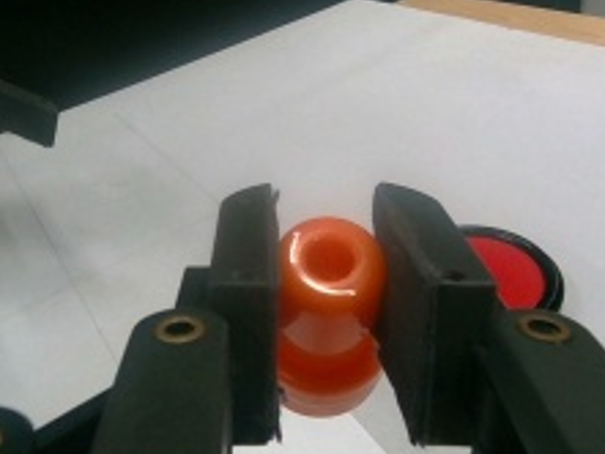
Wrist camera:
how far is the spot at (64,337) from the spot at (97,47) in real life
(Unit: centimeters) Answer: 51.3 centimeters.
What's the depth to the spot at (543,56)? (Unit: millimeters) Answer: 435 millimeters.
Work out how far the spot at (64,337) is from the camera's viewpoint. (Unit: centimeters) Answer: 27.6 centimeters.
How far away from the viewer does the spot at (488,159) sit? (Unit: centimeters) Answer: 33.6 centimeters.
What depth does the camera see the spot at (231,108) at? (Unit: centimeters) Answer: 45.1 centimeters.
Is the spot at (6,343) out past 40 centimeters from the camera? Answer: Nope.
